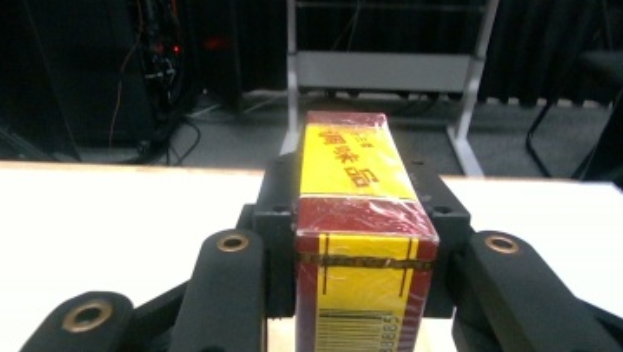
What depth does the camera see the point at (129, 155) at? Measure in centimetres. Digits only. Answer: 157.2
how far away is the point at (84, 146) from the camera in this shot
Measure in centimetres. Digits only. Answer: 149.8
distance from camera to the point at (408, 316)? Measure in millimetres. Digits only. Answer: 72
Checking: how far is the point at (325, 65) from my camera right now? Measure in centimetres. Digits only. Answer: 166.2
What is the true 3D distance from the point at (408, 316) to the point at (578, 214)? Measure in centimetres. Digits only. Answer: 32.4
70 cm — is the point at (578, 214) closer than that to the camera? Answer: yep
